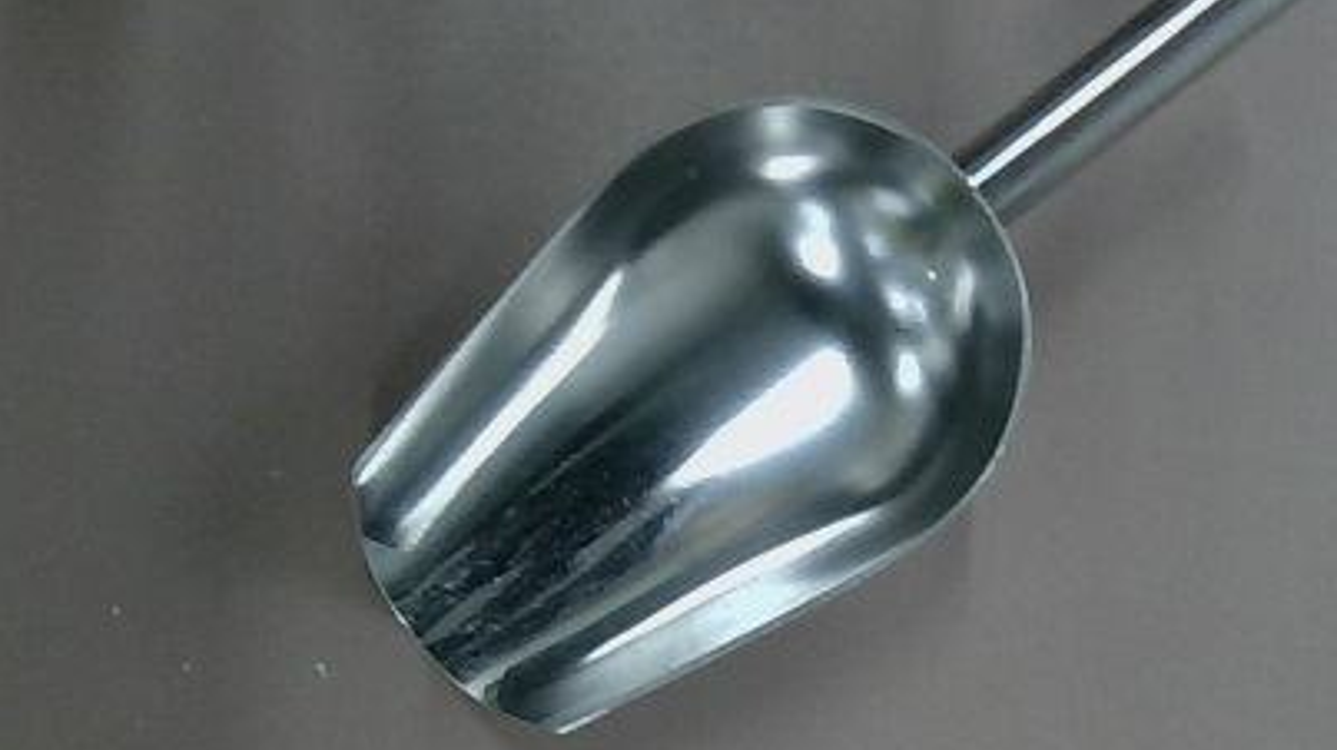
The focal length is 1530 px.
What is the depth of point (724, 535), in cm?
32.3
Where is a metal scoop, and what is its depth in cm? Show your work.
Pixel: (744, 383)
Opposite edges: (717, 117), (1011, 410)
Size in pixels = √((1011 − 717)² + (410 − 117)²) = 415 px
Physical size ≈ 8.4 cm
Distance = focal length × physical size / size in pixels = 1530 × 8.4 / 415 = 31.0 cm
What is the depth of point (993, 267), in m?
0.31
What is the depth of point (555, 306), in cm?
31.2
